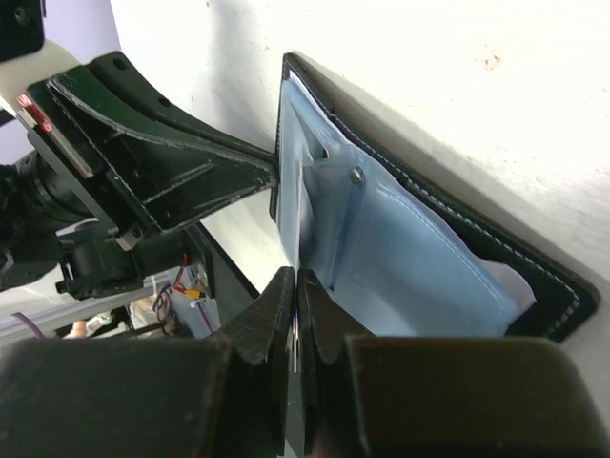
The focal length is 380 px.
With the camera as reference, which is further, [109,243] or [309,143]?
[109,243]

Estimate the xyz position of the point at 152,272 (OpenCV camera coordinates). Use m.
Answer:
(-0.191, 0.057, 0.477)

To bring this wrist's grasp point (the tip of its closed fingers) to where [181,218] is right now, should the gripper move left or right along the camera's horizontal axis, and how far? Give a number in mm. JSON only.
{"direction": "left", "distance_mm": 69}

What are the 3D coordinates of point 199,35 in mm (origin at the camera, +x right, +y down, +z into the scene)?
(-76, -141, 274)

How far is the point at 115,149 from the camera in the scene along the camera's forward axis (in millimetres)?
205

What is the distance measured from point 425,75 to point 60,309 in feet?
2.688

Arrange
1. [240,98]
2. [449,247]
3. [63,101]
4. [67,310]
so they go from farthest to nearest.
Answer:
[67,310], [240,98], [63,101], [449,247]

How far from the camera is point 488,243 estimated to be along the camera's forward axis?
106 mm

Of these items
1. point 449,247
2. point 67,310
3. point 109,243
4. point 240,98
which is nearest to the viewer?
point 449,247

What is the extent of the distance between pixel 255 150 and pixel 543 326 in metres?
0.158

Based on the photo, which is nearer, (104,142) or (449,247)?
(449,247)

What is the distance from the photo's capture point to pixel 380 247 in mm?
142

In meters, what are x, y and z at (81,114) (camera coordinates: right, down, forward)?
(-0.116, -0.060, 0.195)

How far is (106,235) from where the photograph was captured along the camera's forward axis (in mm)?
433

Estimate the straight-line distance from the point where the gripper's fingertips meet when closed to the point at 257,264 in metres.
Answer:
0.159

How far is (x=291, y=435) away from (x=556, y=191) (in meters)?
0.339

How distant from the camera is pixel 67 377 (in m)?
0.031

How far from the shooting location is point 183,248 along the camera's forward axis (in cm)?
48.7

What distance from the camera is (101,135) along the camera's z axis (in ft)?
0.658

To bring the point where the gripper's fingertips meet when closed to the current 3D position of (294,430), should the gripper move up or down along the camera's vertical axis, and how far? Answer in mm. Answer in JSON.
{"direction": "down", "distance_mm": 168}

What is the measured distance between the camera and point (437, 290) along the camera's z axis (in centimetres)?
12.2

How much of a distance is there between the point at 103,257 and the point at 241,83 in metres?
0.296

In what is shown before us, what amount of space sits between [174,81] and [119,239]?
0.213m

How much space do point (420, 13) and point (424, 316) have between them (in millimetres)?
98

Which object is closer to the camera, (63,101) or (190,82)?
(63,101)

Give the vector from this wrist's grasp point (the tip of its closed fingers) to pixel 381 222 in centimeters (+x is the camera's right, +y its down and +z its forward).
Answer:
(3.2, -2.0, -1.2)

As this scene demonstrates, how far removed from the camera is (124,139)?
0.208 m
